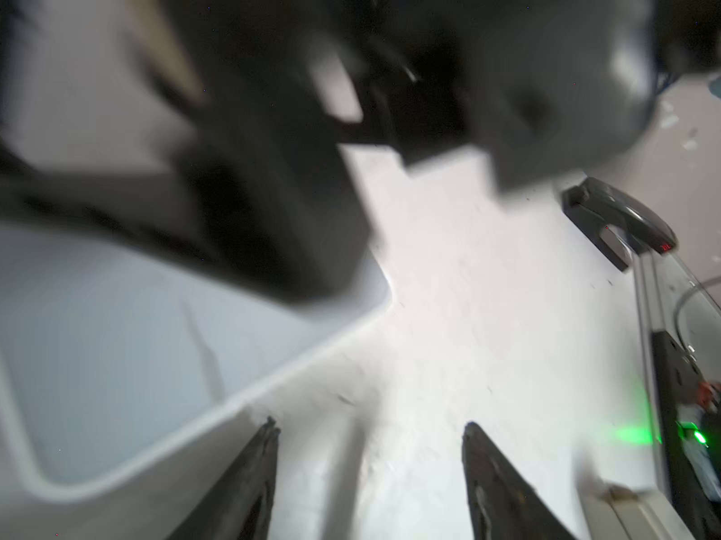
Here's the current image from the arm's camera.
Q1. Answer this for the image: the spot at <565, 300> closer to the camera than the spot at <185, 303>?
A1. no

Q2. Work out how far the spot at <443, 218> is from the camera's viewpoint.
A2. Its depth is about 7.4 inches.

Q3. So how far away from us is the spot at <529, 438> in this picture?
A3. Maybe 6.3 inches.

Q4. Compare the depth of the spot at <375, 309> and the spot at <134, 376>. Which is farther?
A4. The spot at <375, 309> is the farther one.

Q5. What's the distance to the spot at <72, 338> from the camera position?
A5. The camera is 3.4 inches from the spot at <72, 338>.

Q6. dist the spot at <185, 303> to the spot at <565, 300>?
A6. That's roughly 9.9 inches.

